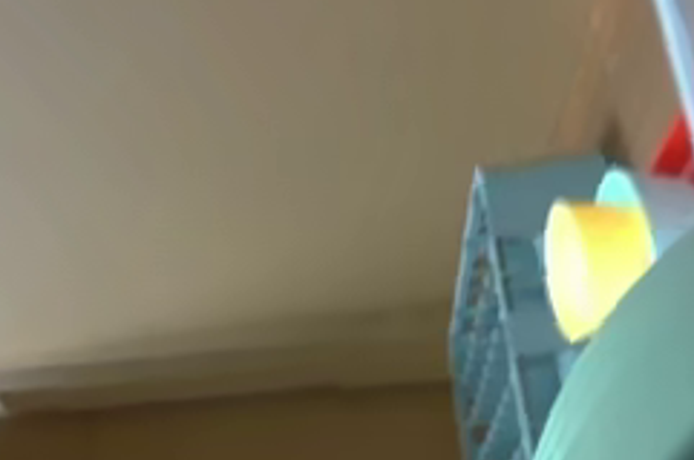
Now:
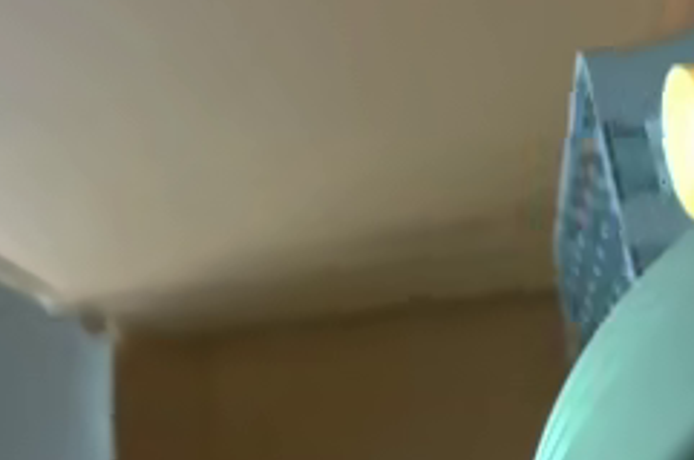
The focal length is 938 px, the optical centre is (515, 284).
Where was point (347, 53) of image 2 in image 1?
[254, 151]
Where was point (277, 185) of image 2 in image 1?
[177, 270]
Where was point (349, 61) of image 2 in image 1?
[256, 159]
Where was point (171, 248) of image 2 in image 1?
[62, 327]
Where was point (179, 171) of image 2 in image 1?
[77, 252]
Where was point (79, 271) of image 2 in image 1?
out of view
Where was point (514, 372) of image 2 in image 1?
out of view
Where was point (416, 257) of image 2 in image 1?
[314, 344]
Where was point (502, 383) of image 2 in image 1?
out of view
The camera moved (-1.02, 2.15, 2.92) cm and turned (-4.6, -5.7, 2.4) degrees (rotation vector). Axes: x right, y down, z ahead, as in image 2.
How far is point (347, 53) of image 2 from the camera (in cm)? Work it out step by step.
Match in image 1: (254, 151)
Lens distortion: small
Without the rotation = (254, 151) rotated by (4.6, 5.7, -2.4) degrees = (342, 86)
Disparity in y = 86 - 53 = 33 px
Pixels from centre = 86 - 284 = -198 px
Depth = (focal length * move down - pixels from centre * move ahead) / disparity = (938 * 2.15 - (-198) * 2.92) / 33 = (2016.7 - (-578.16)) / 33 = 2594.86 / 33 = 78.6 cm
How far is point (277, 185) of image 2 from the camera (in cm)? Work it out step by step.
Match in image 1: (177, 270)
Lens distortion: small
Without the rotation = (177, 270) rotated by (4.6, 5.7, -2.4) degrees = (276, 208)
Disparity in y = 208 - 185 = 23 px
Pixels from centre = 208 - 284 = -76 px
Depth = (focal length * move down - pixels from centre * move ahead) / disparity = (938 * 2.15 - (-76) * 2.92) / 23 = (2016.7 - (-221.92)) / 23 = 2238.62 / 23 = 97.3 cm
